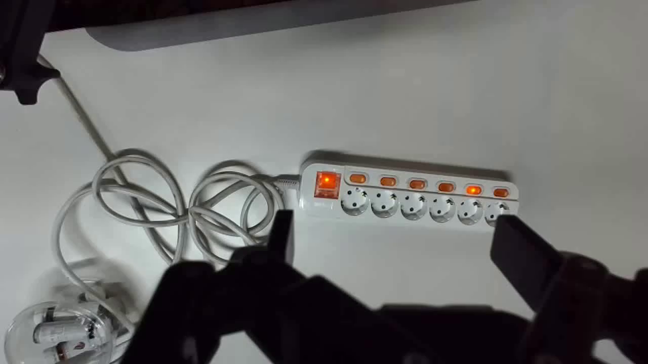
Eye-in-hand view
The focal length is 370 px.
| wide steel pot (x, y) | Can't see any wide steel pot |
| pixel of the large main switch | (x=327, y=184) |
